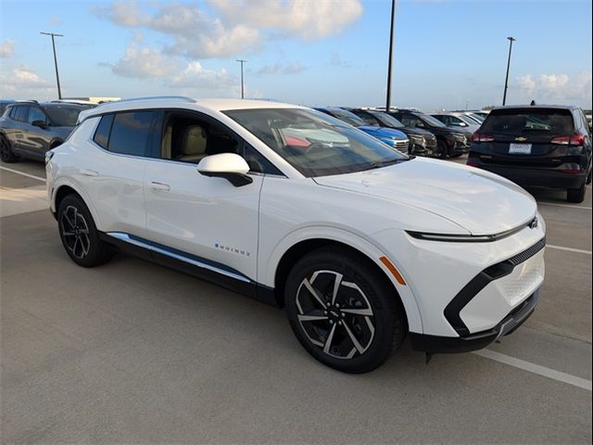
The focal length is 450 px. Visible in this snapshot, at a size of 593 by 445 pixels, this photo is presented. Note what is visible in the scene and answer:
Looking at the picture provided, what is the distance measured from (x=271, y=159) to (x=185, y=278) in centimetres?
187

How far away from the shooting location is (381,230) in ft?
7.82

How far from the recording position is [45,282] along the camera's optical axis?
13.9 ft

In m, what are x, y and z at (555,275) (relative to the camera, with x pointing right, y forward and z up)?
(2.44, 4.24, -0.50)

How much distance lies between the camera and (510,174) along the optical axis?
7.27 metres

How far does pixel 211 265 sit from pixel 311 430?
1401mm

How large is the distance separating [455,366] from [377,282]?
2.90 ft

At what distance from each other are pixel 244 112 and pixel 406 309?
190 cm

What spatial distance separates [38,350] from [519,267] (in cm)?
308

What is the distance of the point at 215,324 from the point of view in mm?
3420

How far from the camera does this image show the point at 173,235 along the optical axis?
3482 mm

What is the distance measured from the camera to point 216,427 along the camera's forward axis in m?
2.33

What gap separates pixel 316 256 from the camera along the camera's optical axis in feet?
8.75

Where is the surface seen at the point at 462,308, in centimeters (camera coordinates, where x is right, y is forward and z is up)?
(85, 229, -44)

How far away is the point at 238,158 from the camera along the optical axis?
114 inches

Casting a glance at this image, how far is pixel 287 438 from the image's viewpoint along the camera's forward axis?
2.25m

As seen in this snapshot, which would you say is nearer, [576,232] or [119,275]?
[119,275]

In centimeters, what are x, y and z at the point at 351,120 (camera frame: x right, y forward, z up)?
(147, 1200, 273)

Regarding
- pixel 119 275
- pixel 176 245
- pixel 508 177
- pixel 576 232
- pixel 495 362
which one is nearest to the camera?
pixel 495 362

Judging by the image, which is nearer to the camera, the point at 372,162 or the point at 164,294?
the point at 372,162

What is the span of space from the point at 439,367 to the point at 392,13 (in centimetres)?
1685

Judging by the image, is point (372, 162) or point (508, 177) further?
point (508, 177)

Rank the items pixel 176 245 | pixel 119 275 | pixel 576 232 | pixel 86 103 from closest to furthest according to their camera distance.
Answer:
pixel 176 245 → pixel 119 275 → pixel 576 232 → pixel 86 103
